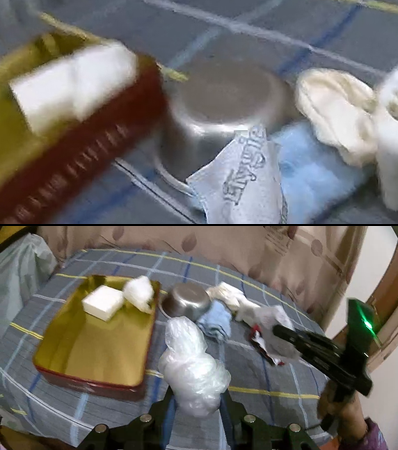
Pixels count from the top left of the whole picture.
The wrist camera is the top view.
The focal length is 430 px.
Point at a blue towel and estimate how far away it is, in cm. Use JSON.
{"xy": [318, 177], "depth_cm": 25.7}
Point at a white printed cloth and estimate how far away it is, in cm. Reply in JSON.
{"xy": [248, 215], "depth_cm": 10.5}
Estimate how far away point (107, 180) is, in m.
0.31
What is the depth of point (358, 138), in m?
0.24
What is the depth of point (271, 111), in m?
0.29
